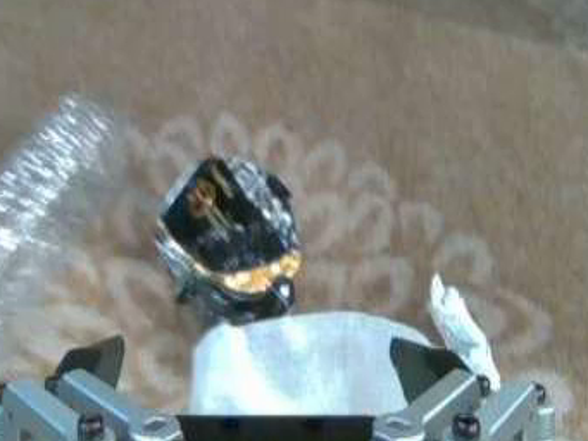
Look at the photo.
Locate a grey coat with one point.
Not in view
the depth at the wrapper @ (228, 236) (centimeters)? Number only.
35.6
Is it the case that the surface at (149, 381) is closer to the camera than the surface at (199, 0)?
Yes
